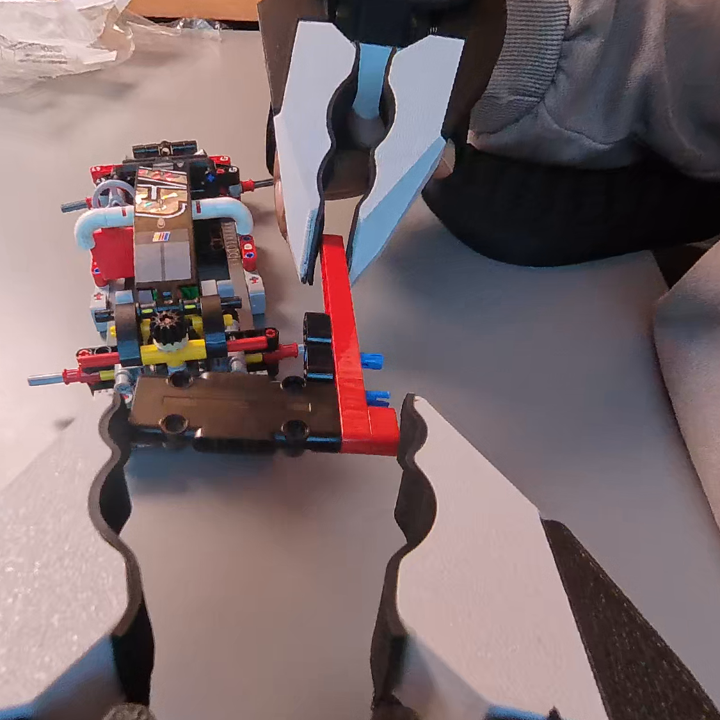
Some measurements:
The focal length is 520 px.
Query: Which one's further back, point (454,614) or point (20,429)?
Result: Point (20,429)
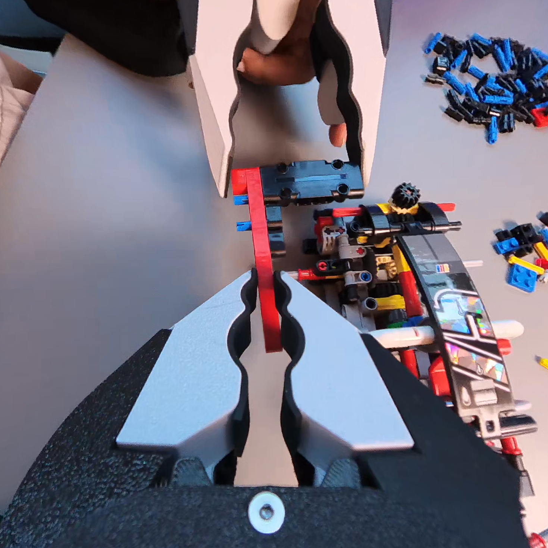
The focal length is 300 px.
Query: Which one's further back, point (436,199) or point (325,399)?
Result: Point (436,199)
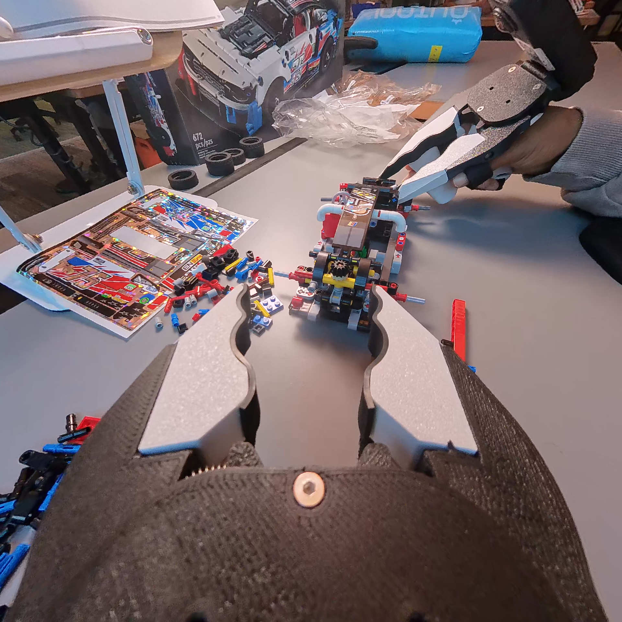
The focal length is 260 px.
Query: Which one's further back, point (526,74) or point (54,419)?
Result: Point (526,74)
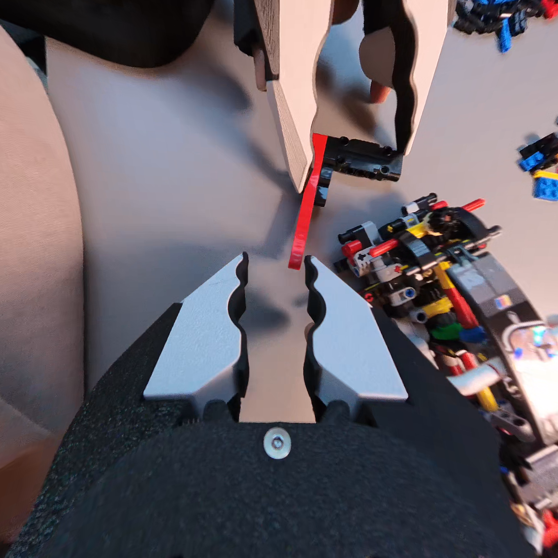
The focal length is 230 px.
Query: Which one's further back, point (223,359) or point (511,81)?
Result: Point (511,81)
